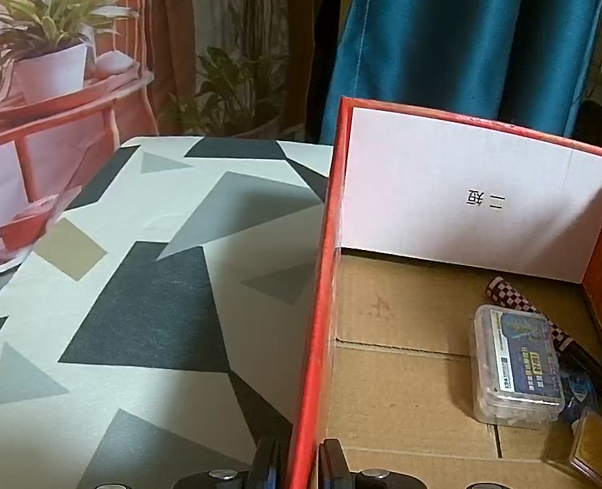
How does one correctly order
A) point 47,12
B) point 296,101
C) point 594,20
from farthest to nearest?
point 296,101 > point 47,12 > point 594,20

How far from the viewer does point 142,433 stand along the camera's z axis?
0.808ft

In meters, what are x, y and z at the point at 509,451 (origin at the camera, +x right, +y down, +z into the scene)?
(0.111, 0.105, 0.238)

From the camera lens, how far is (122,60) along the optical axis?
0.840m

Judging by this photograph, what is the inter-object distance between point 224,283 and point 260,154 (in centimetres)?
21.9

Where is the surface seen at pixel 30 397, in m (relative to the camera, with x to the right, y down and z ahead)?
(-0.156, 0.083, 0.255)

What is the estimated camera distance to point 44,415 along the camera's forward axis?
0.246m

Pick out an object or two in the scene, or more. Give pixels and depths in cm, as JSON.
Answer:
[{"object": "red chair", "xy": [44, 38], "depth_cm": 70.3}, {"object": "tablecloth", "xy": [140, 305], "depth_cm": 33.0}]

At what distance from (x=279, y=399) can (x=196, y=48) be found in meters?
0.856

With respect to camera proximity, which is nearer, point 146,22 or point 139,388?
point 139,388

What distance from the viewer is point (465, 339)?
12.16 inches

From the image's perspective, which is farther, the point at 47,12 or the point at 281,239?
the point at 47,12

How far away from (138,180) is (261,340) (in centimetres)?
24.0

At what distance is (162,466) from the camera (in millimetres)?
231

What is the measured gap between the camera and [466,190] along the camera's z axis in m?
0.342

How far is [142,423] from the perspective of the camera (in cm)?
25.2

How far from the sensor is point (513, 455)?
0.236 m

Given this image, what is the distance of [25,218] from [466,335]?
76.9cm
